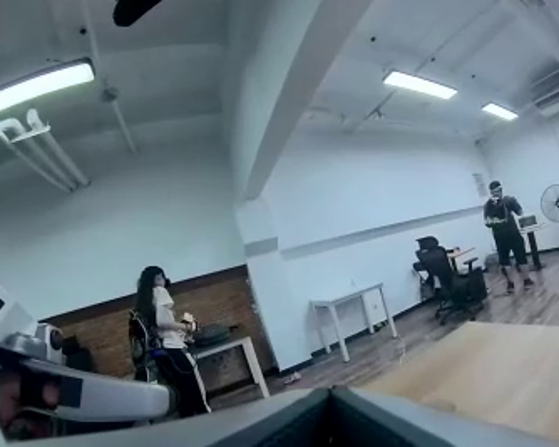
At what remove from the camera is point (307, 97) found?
4.836 feet

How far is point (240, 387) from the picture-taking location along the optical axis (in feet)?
8.554

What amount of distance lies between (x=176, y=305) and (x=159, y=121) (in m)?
1.991

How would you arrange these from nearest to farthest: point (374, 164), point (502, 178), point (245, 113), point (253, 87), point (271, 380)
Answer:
point (253, 87) → point (245, 113) → point (271, 380) → point (374, 164) → point (502, 178)

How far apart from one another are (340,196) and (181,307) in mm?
2494

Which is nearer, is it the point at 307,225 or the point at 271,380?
the point at 271,380

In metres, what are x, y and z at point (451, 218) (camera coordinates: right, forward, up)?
(3.237, 4.110, 0.181)

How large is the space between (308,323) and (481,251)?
405.1 centimetres

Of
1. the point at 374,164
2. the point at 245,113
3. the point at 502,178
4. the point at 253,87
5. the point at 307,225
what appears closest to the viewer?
the point at 253,87

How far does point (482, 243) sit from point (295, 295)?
4.271 metres

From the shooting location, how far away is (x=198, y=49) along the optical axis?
7.125 ft

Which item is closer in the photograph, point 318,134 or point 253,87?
point 253,87

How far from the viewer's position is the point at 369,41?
96.66 inches

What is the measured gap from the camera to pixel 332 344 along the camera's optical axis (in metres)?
2.985

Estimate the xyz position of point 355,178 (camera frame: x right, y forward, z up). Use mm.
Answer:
(1121, 3665, 701)

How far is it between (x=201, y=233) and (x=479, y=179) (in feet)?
18.924

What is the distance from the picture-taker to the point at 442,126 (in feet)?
13.483

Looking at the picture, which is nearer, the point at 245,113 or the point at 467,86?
the point at 245,113

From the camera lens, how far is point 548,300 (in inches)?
70.04

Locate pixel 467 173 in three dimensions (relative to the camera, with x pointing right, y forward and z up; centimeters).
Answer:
(401.6, 453.7, 123.8)

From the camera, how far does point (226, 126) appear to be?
287.6 cm

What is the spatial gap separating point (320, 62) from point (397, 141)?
350.7cm

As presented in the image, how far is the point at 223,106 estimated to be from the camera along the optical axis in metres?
2.752
